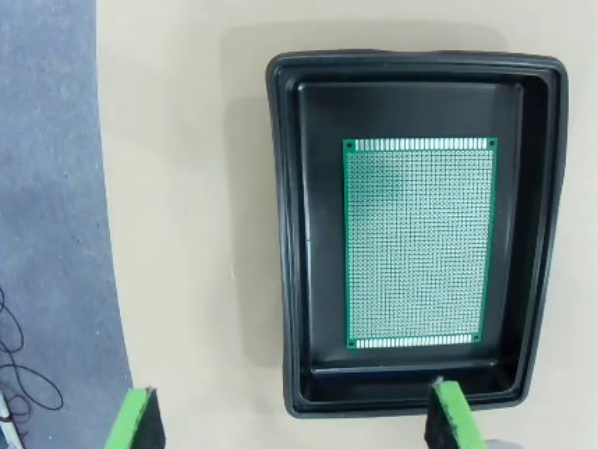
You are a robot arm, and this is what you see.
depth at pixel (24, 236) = 47.5 in
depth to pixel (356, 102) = 9.3 in
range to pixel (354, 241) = 10.3 in
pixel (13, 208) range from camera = 46.4 in
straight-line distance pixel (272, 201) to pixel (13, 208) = 46.6 in
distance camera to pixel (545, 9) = 8.6 in
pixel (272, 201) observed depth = 10.1 in
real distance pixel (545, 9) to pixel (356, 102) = 4.4 in
